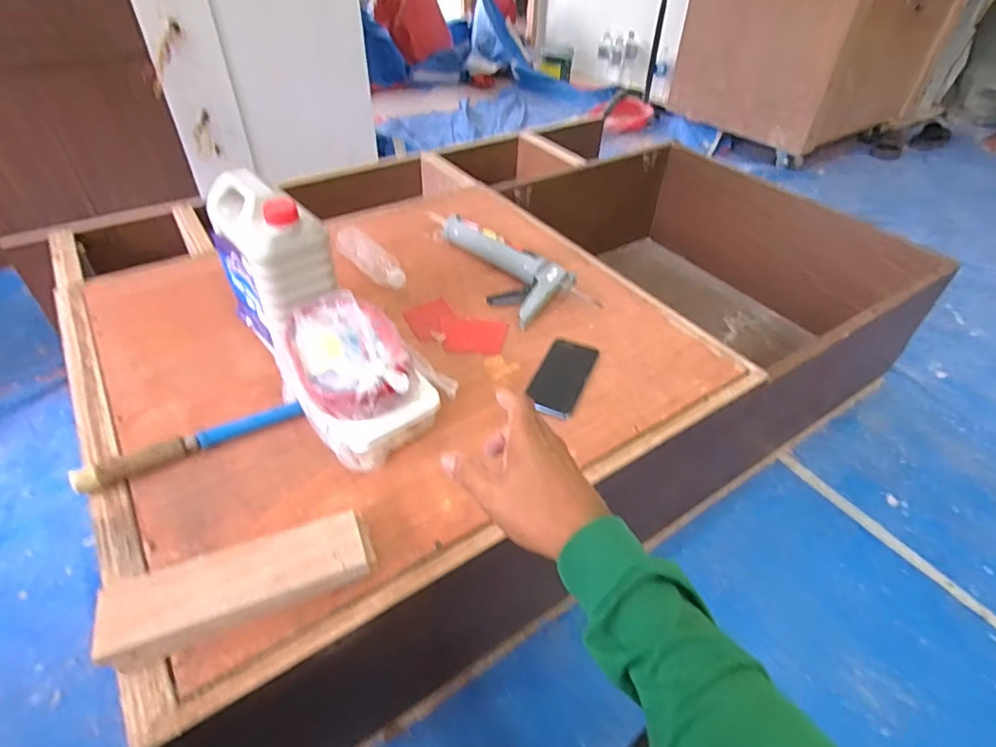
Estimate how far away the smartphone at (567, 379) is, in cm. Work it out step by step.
Edges: (577, 342), (542, 413)
Actual span across the view: about 11.6 cm
Span in the image = sqrt((577 - 542)^2 + (413 - 342)^2) = 79 px
Focal length: about 540 px
Distance from the camera = focal length * actual span / span in the image = 540 * 11.6 / 79 = 79.3 cm
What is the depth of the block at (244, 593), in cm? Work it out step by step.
Edges: (92, 637), (371, 546)
Actual span across the view: about 29.1 cm
Span in the image = sqrt((371 - 92)^2 + (637 - 546)^2) = 293 px
Distance from the camera = focal length * actual span / span in the image = 540 * 29.1 / 293 = 53.6 cm
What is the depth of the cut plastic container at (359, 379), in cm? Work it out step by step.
Edges: (303, 306), (403, 445)
Actual span across the view: about 22.1 cm
Span in the image = sqrt((403 - 303)^2 + (445 - 306)^2) = 171 px
Distance from the camera = focal length * actual span / span in the image = 540 * 22.1 / 171 = 69.8 cm
